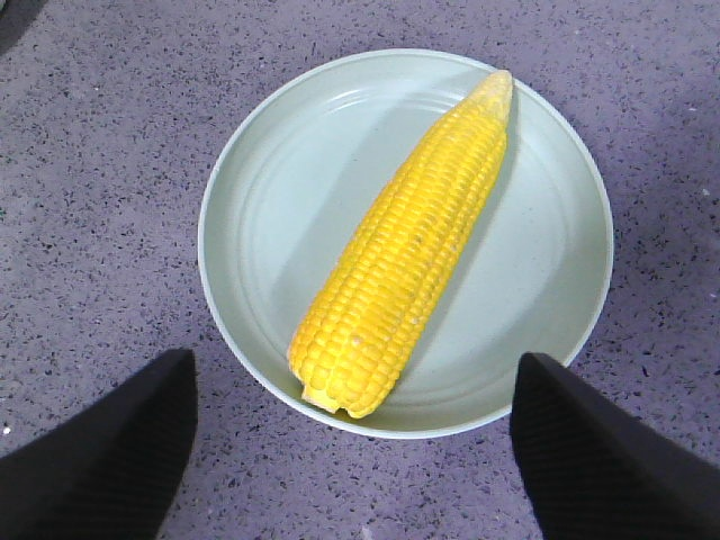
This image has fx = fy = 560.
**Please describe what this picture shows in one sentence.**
The picture shows a yellow ear of corn lying on a pale round plate on a speckled grey surface, with two dark, blurred gripper fingers at the lower edges of the view.

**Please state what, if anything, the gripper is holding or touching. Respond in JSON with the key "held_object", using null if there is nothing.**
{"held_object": null}

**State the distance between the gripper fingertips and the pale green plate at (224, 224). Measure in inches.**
6.9 inches

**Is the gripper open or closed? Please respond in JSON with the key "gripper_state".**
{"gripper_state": "open"}

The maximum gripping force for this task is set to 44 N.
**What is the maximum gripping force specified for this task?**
The maximum gripping force is 44 N.

